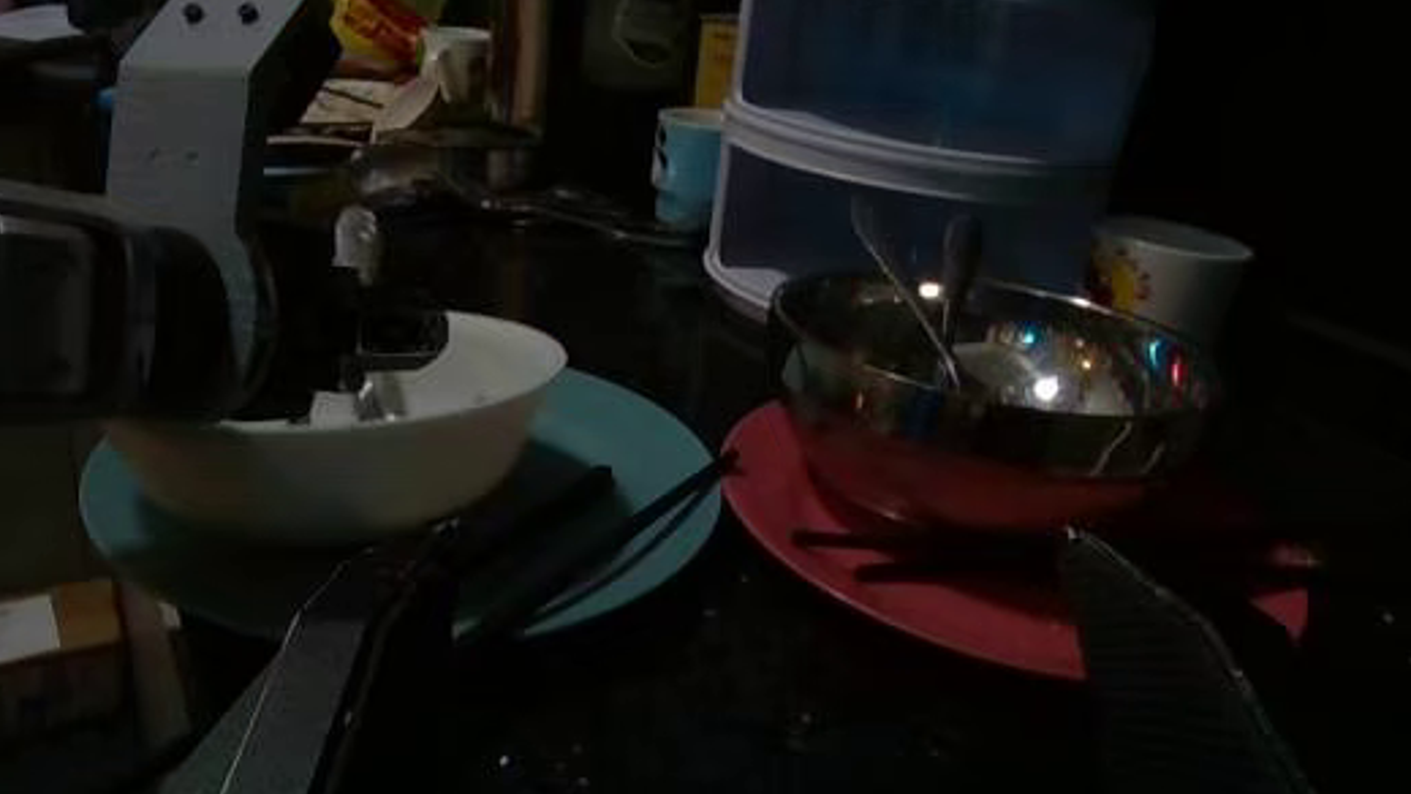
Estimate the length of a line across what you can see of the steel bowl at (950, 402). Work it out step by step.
True size: about 13.9 cm
Opposite edges: (782, 392), (1203, 419)
Size in pixels = sqrt((1203 - 782)^2 + (419 - 392)^2) = 422 px
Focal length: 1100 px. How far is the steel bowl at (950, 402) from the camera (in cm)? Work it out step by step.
Depth = focal length * true size / size in pixels = 1100 * 13.9 / 422 = 36.2 cm
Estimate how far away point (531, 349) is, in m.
0.387
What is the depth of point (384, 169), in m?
0.767
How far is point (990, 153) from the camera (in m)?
0.558
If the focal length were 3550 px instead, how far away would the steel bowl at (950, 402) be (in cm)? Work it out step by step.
Depth = focal length * true size / size in pixels = 3550 * 13.9 / 422 = 116.9 cm
